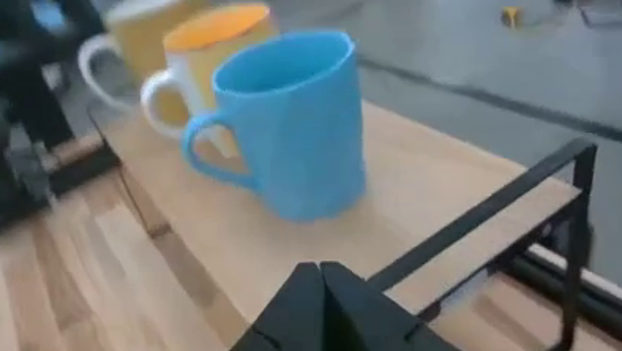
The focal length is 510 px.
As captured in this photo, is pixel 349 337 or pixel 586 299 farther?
pixel 586 299

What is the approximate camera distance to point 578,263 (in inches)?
13.41

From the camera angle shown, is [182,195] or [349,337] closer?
[349,337]

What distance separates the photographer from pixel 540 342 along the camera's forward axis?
15.64 inches

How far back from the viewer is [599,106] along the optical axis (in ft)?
6.990

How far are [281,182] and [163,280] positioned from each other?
0.291 metres

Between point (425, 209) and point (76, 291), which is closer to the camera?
point (425, 209)

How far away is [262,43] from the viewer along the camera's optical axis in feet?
1.119

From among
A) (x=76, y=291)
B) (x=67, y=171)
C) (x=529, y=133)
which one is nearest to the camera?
(x=76, y=291)

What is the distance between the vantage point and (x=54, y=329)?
513 millimetres

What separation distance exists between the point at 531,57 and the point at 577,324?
2.462 metres

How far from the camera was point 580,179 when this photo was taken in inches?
12.02

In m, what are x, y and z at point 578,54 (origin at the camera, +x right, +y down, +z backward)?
(1.235, -0.559, -2.508)

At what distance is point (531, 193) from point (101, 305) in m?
0.434

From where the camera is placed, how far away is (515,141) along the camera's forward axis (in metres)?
2.070

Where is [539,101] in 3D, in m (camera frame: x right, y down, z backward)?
(0.956, -0.308, -2.261)

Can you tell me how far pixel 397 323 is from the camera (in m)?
0.076

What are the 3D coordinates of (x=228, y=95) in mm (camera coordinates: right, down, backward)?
(-47, -44, -285)

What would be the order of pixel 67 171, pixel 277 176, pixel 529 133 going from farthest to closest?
pixel 529 133, pixel 67 171, pixel 277 176

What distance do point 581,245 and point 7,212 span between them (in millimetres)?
716

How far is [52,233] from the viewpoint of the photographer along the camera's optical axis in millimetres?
663

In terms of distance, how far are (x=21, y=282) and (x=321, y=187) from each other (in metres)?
0.471

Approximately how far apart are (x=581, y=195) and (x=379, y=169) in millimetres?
122
